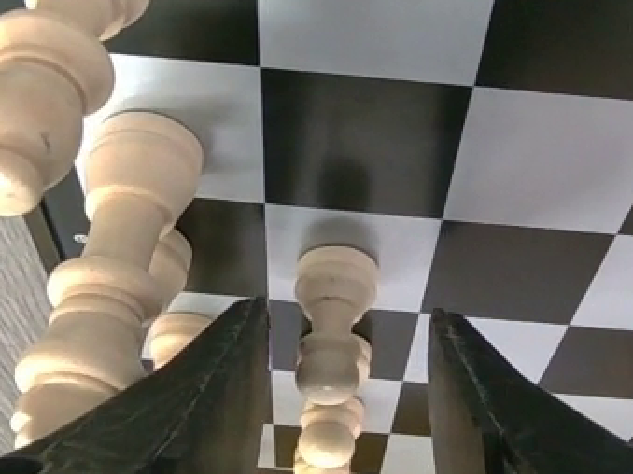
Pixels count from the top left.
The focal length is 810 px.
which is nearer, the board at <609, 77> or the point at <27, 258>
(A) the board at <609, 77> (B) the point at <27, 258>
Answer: A
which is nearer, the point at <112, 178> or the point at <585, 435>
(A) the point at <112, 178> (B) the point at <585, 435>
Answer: B
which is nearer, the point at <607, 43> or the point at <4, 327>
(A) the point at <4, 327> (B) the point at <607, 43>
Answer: B
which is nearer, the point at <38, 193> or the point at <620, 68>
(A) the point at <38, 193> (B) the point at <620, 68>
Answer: A
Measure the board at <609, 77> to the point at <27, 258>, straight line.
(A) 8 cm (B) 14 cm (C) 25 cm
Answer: B
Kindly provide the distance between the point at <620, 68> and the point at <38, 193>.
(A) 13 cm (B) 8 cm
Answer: B
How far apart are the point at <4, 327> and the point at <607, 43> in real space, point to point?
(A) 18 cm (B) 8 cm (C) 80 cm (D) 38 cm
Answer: A
